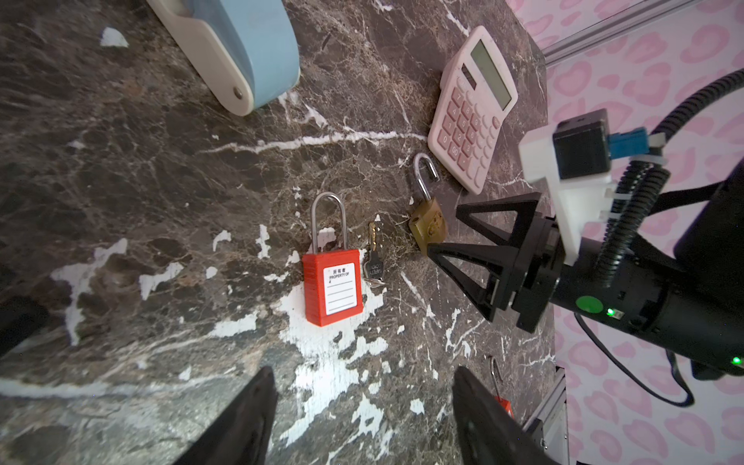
Input: Down or up in the picture: which way must the brass padlock at (427, 225) go to end up at the red padlock at (334, 302)?
A. up
B. down
Output: B. down
Input: As seen in this image, should the gripper go down or up to get clear of the pink calculator?
A. up
B. down
Output: B. down
Input: Moving the pink calculator toward the red padlock at (334, 302): is that a move to the left or to the right in this view?
A. left
B. right
Output: A. left
Input: in terms of distance from the camera, is the pink calculator farther or closer than the red padlock at (334, 302)?
A. closer
B. farther
Output: B. farther
Input: Looking through the camera, how would the red padlock at (334, 302) have to move, left/right, up/down and forward/back, to end up at the small key at (373, 267)?
A. 0.029m to the left, 0.017m up and 0.049m forward
B. 0.029m to the right, 0.017m up and 0.049m forward
Output: B. 0.029m to the right, 0.017m up and 0.049m forward
Input: Based on the image, should the gripper go right or left to steer clear of the brass padlock at (427, 225)?
A. right
B. left
Output: B. left
